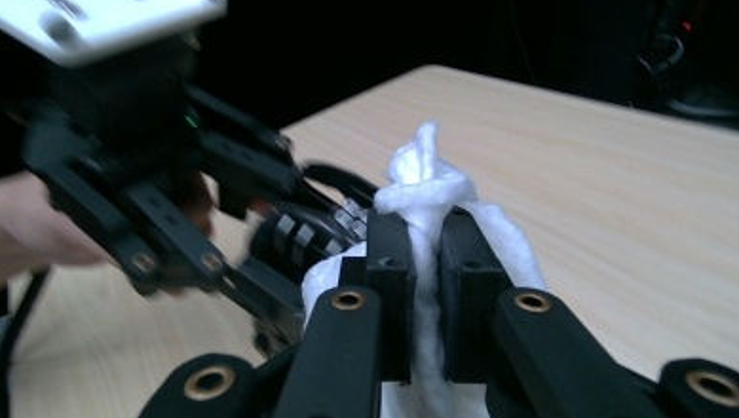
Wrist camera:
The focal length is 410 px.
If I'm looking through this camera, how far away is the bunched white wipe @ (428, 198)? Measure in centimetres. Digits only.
9.5
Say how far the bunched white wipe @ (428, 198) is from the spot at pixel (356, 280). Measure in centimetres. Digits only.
2.6
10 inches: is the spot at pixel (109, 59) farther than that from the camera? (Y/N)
N
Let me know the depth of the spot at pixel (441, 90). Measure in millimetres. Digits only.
581
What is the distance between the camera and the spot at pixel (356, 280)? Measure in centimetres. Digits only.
8.3
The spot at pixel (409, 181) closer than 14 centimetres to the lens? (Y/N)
Y
